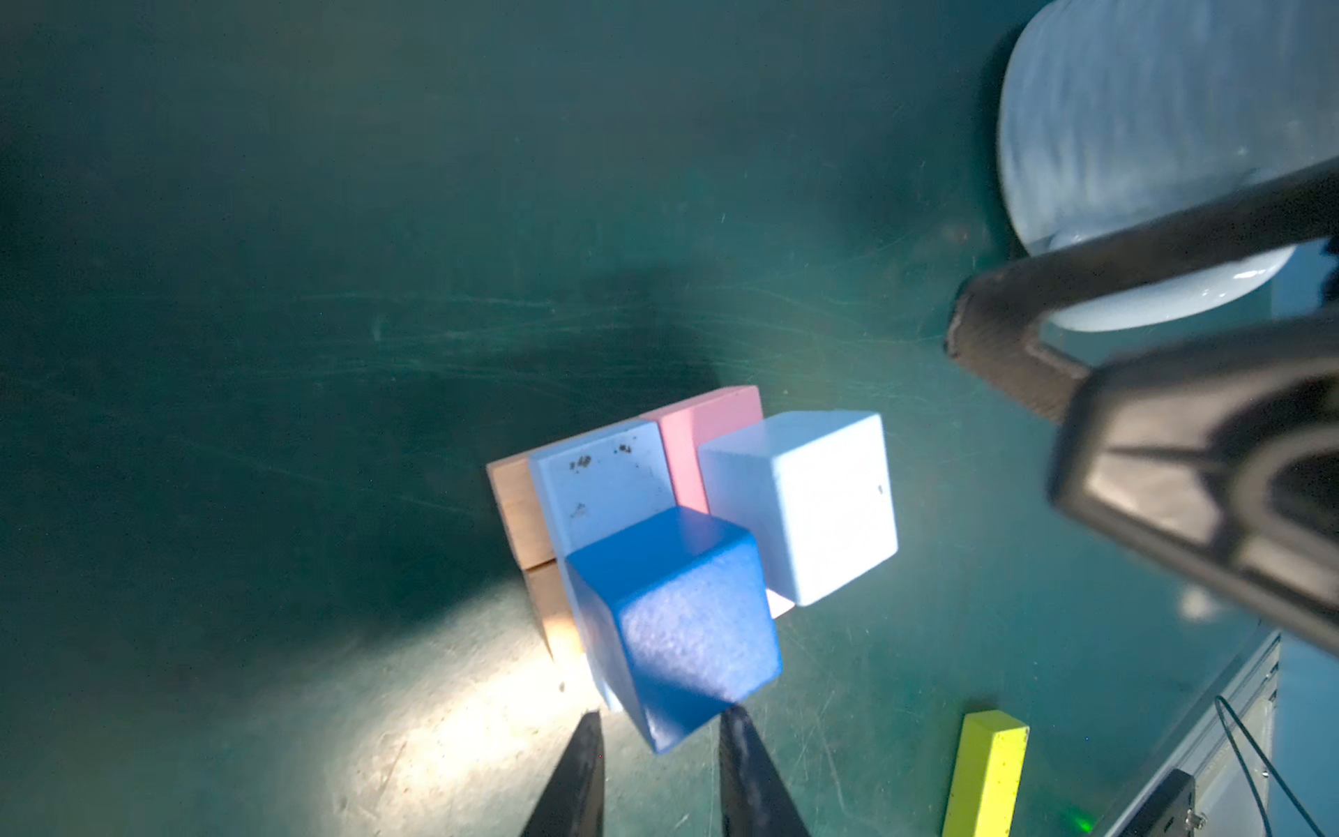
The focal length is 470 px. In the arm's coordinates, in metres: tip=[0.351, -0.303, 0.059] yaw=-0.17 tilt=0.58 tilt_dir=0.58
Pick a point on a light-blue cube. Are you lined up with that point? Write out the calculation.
Light-blue cube: pixel (797, 472)
Going straight down, the gripper lands at: (583, 636)
Error right in the picture ≈ 0.024 m
Error up in the picture ≈ 0.049 m
Picture right, in the arm's axes = (cos(yaw), sin(yaw)) = (cos(-0.17), sin(-0.17)) = (0.986, -0.169)
Picture up, in the arm's axes = (-sin(yaw), cos(yaw)) = (0.169, 0.986)
Move = error right × picture right + error up × picture up = 0.024 × (0.986, -0.169) + 0.049 × (0.169, 0.986) = (0.032, 0.044) m
Target = tip + move = (0.351, -0.303) + (0.032, 0.044) = (0.383, -0.259) m
Distance to move = √(0.032² + 0.044²) = 0.054 m
Lined up (within 0.02 m)? 0.054 ≥ 0.02, so no
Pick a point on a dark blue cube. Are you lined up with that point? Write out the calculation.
Dark blue cube: pixel (667, 582)
Going straight down, the gripper lands at: (583, 636)
Error right in the picture ≈ -0.002 m
Error up in the picture ≈ 0.032 m
Picture right, in the arm's axes = (cos(yaw), sin(yaw)) = (cos(-0.17), sin(-0.17)) = (0.986, -0.169)
Picture up, in the arm's axes = (-sin(yaw), cos(yaw)) = (0.169, 0.986)
Move = error right × picture right + error up × picture up = -0.002 × (0.986, -0.169) + 0.032 × (0.169, 0.986) = (0.003, 0.032) m
Target = tip + move = (0.351, -0.303) + (0.003, 0.032) = (0.354, -0.271) m
Distance to move = √(0.003² + 0.032²) = 0.032 m
Lined up (within 0.02 m)? 0.032 ≥ 0.02, so no
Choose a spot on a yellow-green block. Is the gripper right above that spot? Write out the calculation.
Yellow-green block: pixel (992, 745)
Going straight down, the gripper lands at: (583, 636)
Error right in the picture ≈ 0.193 m
Error up in the picture ≈ -0.082 m
Picture right, in the arm's axes = (cos(yaw), sin(yaw)) = (cos(-0.17), sin(-0.17)) = (0.986, -0.169)
Picture up, in the arm's axes = (-sin(yaw), cos(yaw)) = (0.169, 0.986)
Move = error right × picture right + error up × picture up = 0.193 × (0.986, -0.169) + (-0.082) × (0.169, 0.986) = (0.176, -0.113) m
Target = tip + move = (0.351, -0.303) + (0.176, -0.113) = (0.527, -0.416) m
Distance to move = √(0.176² + (-0.113)²) = 0.209 m
Lined up (within 0.02 m)? 0.209 ≥ 0.02, so no
